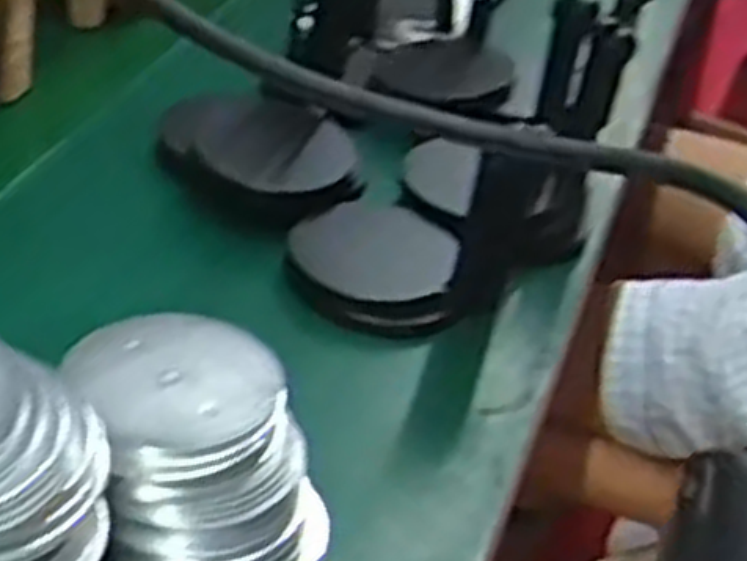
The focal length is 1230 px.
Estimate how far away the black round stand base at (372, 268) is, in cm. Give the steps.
Edges: (285, 266), (456, 266)
True span: about 9.9 cm
Span in pixels = 456 - 285 = 171 px
Depth = focal length * true span / span in pixels = 1230 * 9.9 / 171 = 71.2 cm
